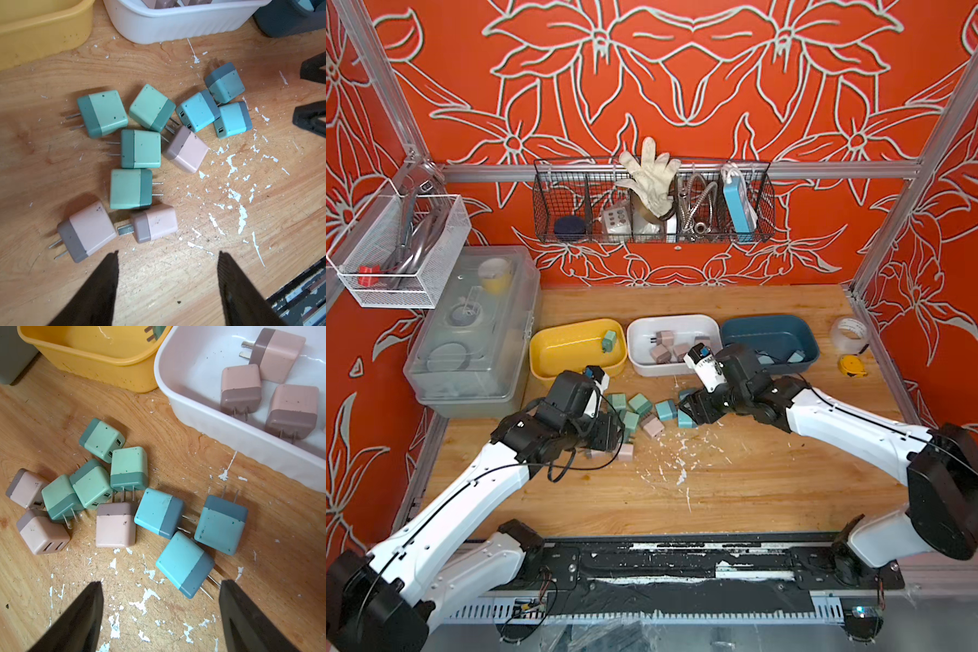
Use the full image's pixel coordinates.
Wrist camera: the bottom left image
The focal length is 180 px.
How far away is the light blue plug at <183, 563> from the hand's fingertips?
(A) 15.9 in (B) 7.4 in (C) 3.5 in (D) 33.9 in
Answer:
C
